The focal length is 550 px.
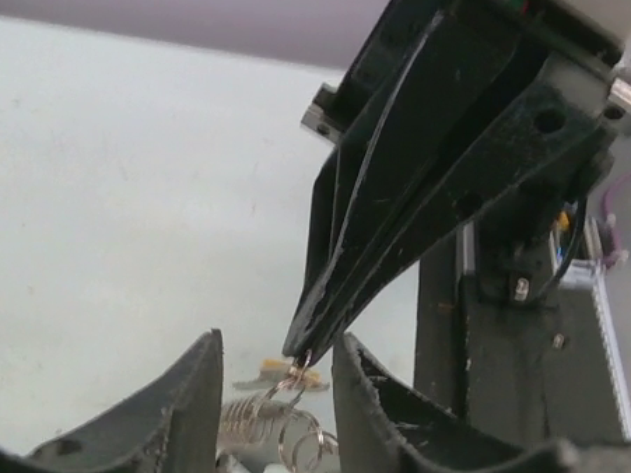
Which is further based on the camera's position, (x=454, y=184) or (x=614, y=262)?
(x=614, y=262)

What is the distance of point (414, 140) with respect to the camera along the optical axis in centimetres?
16.9

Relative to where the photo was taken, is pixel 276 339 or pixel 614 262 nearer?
pixel 276 339

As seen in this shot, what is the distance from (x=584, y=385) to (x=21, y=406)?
1.410 ft

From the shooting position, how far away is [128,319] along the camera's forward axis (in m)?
0.432

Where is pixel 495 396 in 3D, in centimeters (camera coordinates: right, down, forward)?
(13.9, 12.4, 42.3)

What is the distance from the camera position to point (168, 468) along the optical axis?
75 millimetres

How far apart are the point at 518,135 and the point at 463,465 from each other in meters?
0.121

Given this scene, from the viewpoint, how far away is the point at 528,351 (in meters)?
0.453

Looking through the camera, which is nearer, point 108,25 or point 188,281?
point 188,281

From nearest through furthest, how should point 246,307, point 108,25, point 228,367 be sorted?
point 228,367, point 246,307, point 108,25

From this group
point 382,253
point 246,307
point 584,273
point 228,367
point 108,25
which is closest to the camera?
point 382,253

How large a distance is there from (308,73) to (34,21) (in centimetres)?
37.3

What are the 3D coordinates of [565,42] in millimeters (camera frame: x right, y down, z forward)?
(67, -52, 156)

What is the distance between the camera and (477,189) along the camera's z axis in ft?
0.562

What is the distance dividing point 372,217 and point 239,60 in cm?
58.7

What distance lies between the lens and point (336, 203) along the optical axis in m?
0.201

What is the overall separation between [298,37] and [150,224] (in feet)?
1.272

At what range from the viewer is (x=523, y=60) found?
15.9cm

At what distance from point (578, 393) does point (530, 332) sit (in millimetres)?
61

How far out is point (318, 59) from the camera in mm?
782

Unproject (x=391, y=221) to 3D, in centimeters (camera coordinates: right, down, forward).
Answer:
(2.4, -0.4, 17.9)

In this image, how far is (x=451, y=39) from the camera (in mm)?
156
